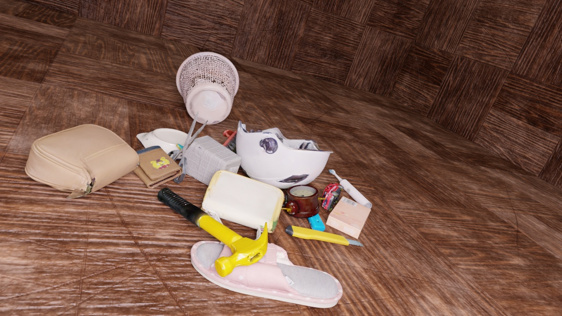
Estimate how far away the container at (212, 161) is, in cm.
98.9
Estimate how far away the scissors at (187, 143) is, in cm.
94.7
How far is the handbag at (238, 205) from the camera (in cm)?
85.2
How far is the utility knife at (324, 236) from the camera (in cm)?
89.7
